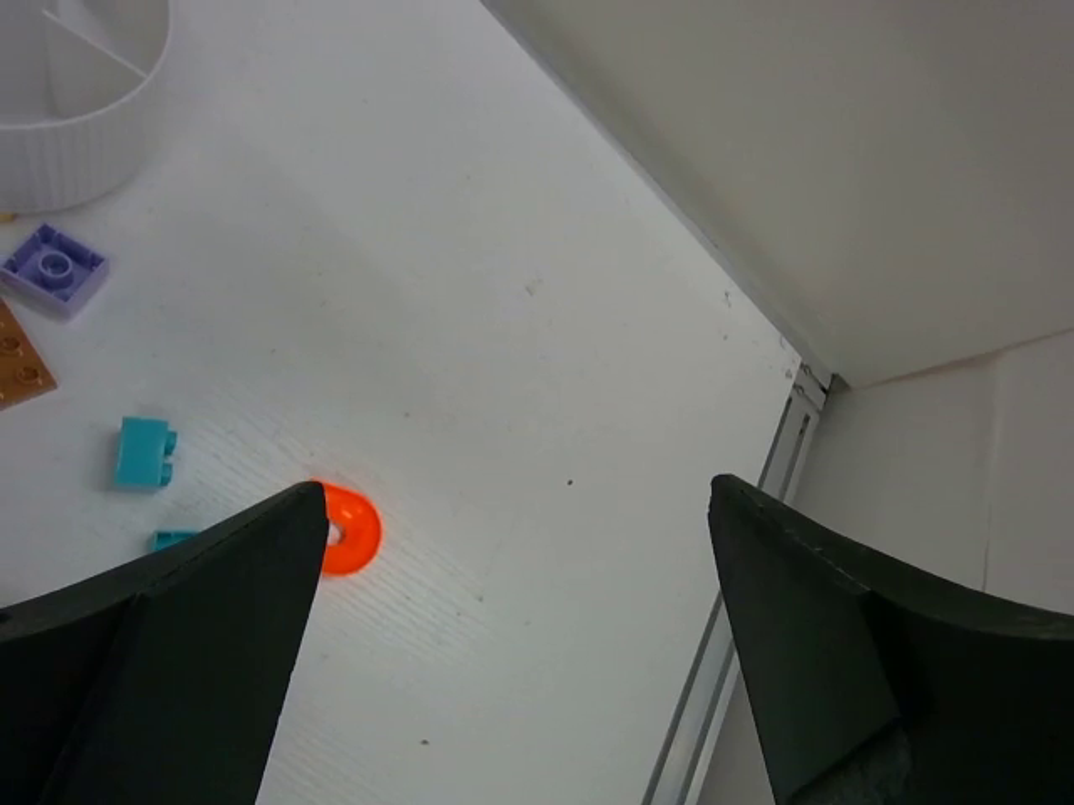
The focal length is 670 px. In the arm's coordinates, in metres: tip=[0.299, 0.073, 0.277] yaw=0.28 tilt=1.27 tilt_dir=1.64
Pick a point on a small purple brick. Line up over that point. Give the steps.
Small purple brick: pixel (54, 269)
Where the gripper would land: (271, 579)
Gap right in the image: about -0.123 m
Gap up in the image: about 0.143 m
Image right, in the arm's axes = (cos(yaw), sin(yaw)) = (cos(0.28), sin(0.28)) = (0.961, 0.276)
Image up, in the arm's axes = (-sin(yaw), cos(yaw)) = (-0.276, 0.961)
Move = gap right * image right + gap up * image up = -0.123 * (0.961, 0.276) + 0.143 * (-0.276, 0.961) = (-0.158, 0.103) m
New position = tip + move = (0.299, 0.073) + (-0.158, 0.103) = (0.141, 0.176) m
Distance to move = sqrt((-0.158)^2 + 0.103^2) = 0.189 m
Lined up already (within 0.02 m)? 0.189 >= 0.02, so no
